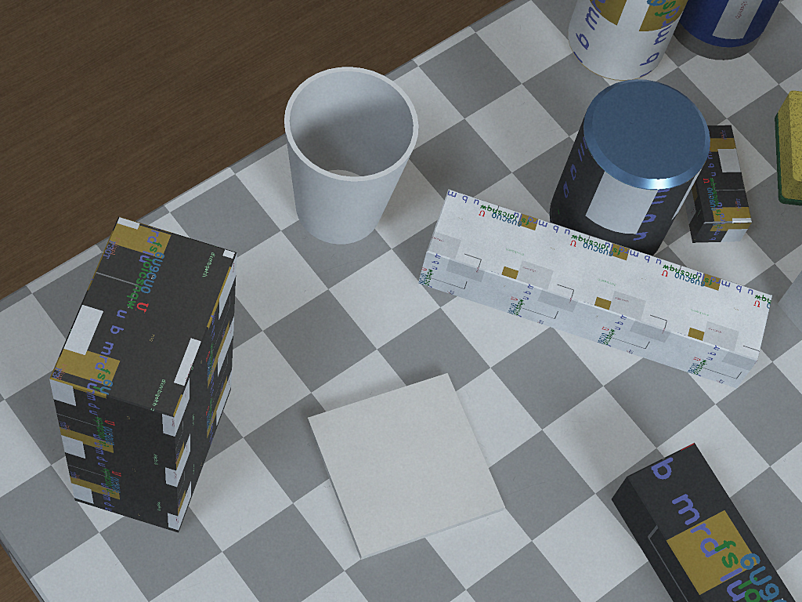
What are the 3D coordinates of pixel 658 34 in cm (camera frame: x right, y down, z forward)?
(16.3, -16.9, 102.2)

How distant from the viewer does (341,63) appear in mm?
2055

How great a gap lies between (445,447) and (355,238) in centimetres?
14.4

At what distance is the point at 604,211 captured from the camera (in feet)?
3.089

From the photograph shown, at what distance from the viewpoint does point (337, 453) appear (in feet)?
3.033

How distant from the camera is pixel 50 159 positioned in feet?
6.387

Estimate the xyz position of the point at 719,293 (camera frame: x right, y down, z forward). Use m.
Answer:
(0.189, -0.004, 0.957)

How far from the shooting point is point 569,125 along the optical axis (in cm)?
104.9

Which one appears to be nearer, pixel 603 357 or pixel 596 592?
pixel 596 592

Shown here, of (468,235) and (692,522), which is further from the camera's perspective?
(468,235)

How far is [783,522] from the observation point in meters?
0.943

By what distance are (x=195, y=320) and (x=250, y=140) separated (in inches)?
48.88

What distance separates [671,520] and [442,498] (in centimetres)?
12.9

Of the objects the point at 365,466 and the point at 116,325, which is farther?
the point at 365,466

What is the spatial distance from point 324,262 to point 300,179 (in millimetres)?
71

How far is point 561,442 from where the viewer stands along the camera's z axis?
37.38 inches

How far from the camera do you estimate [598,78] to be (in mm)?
1068

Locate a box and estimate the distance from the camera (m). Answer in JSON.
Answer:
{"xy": [596, 289], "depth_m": 0.949}
